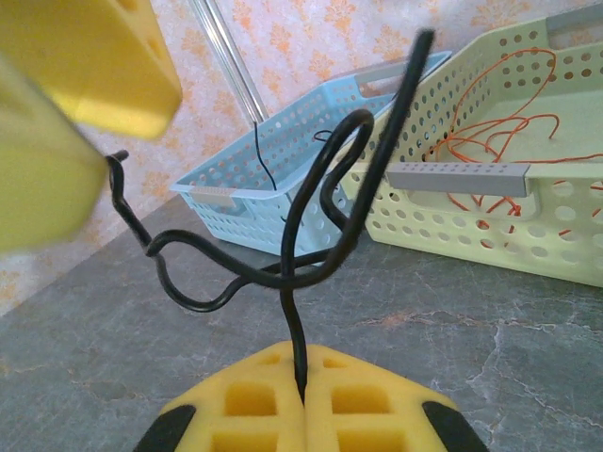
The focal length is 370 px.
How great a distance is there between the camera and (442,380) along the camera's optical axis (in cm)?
19.3

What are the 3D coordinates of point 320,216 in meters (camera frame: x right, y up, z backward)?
(0.012, 0.006, -0.296)

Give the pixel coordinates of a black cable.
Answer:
(294, 325)

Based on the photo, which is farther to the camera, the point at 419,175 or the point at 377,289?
the point at 377,289

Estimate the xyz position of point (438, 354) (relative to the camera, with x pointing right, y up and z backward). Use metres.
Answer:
(0.075, -0.074, -0.206)

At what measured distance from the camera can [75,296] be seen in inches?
19.15

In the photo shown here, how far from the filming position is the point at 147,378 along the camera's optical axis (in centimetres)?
29.1

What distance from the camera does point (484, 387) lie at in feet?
0.59

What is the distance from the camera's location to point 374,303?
0.26 meters

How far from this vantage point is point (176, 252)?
18.44 inches

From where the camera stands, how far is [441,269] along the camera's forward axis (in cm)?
25.8

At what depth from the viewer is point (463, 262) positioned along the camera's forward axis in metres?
0.26

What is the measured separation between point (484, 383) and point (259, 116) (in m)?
0.71

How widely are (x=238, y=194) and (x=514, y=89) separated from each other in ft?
1.11

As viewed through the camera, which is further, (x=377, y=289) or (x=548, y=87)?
(x=548, y=87)

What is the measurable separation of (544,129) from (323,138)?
287mm

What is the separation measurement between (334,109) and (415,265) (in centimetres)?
34.6

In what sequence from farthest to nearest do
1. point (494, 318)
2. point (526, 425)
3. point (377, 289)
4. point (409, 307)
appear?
1. point (377, 289)
2. point (409, 307)
3. point (494, 318)
4. point (526, 425)
